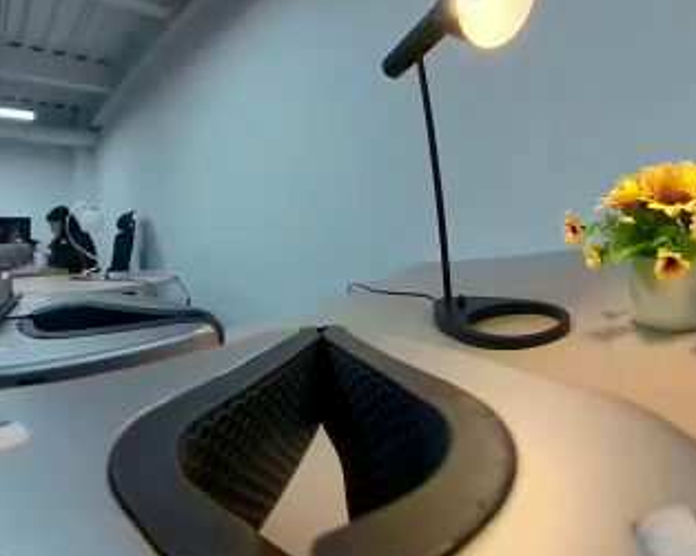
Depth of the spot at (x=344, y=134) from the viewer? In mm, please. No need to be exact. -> Roughly 1269 mm.
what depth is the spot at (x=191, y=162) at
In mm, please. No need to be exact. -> I'd say 2078 mm.
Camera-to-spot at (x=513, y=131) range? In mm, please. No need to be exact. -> The camera is 892 mm from the spot at (x=513, y=131).
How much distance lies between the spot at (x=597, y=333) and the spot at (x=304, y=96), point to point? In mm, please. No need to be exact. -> About 1419 mm, straight-line.
